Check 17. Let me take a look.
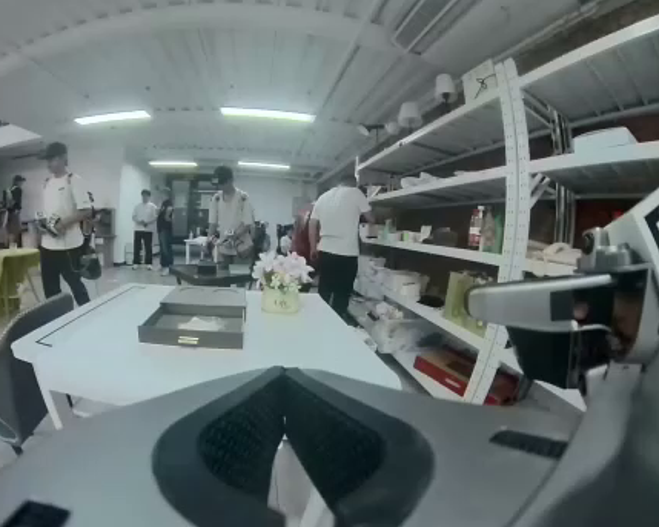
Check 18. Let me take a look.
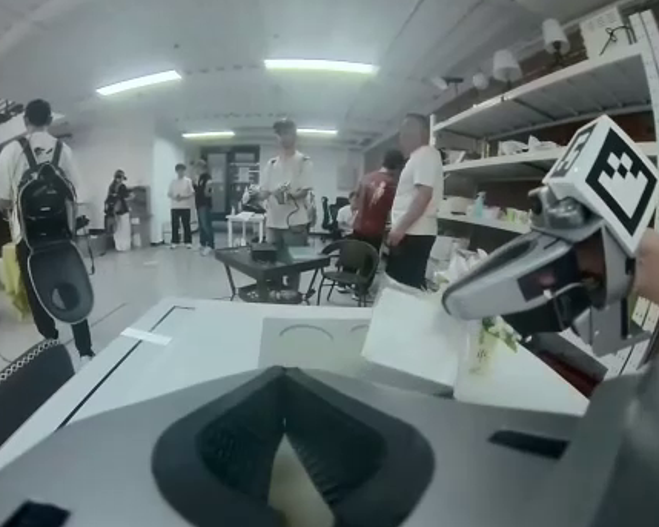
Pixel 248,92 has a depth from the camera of 3.15 m.
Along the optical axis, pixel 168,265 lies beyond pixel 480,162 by 1.37 m.
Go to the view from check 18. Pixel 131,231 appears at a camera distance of 3.41 m.
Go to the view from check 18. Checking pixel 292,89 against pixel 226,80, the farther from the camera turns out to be pixel 292,89.
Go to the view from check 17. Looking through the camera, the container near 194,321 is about 0.51 m away.
